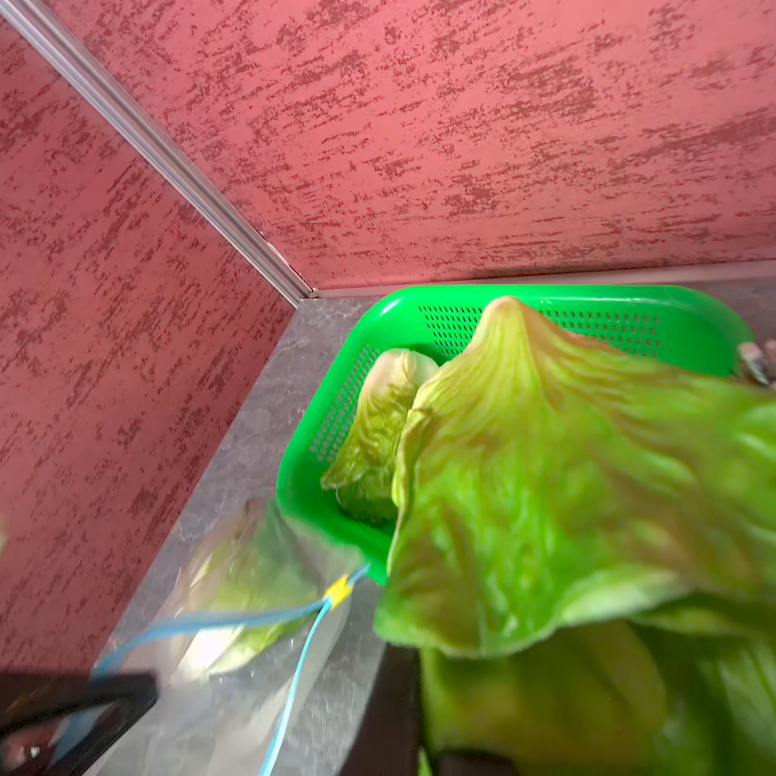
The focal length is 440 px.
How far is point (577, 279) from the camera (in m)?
0.52
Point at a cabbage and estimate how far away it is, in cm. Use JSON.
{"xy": [357, 478], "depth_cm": 37.8}
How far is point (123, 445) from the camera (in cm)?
64.0
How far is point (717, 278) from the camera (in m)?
0.43
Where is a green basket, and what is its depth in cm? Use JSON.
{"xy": [672, 324], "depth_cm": 33.1}
